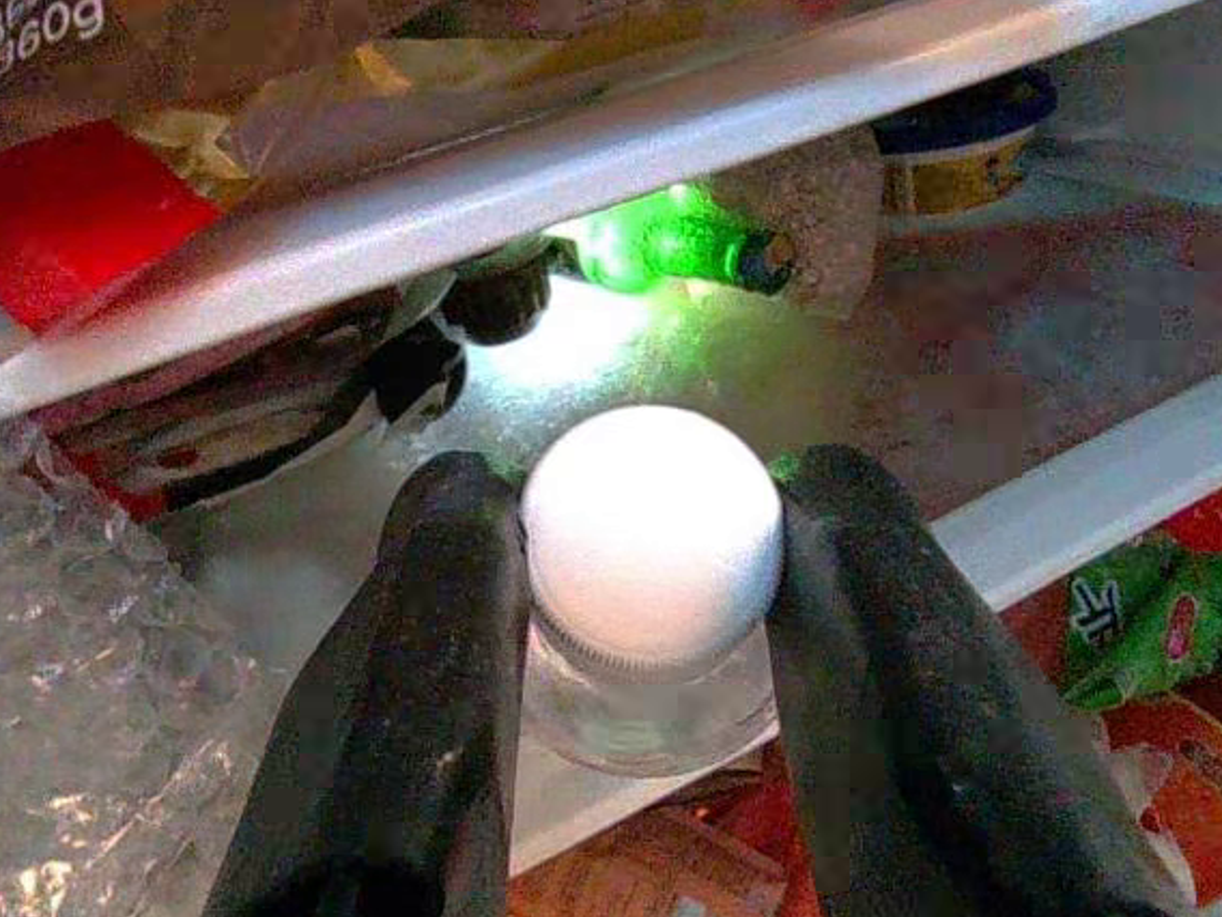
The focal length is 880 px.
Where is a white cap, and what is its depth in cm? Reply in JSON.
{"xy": [652, 519], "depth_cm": 9.3}
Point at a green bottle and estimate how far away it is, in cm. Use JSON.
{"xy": [672, 233], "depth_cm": 47.0}
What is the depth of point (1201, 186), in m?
0.430
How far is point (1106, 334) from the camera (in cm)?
36.7
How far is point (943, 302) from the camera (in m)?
0.418
